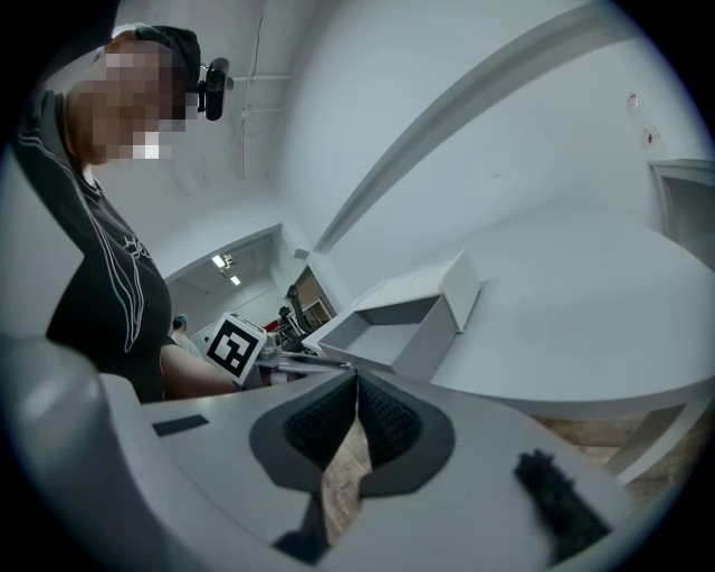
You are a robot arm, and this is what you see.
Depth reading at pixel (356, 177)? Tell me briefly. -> Roughly 117 cm.
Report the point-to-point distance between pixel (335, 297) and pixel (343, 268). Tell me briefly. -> Straight line: 47 cm.
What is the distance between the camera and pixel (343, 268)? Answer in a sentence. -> It's about 226 cm away.
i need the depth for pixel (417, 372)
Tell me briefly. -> Estimated at 16 cm.
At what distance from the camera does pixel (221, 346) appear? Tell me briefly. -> About 16 cm.
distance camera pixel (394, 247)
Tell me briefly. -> Estimated at 146 cm.
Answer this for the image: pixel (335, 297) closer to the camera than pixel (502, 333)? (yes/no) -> no
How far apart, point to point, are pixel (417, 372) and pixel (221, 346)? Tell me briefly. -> Somewhere around 23 cm.
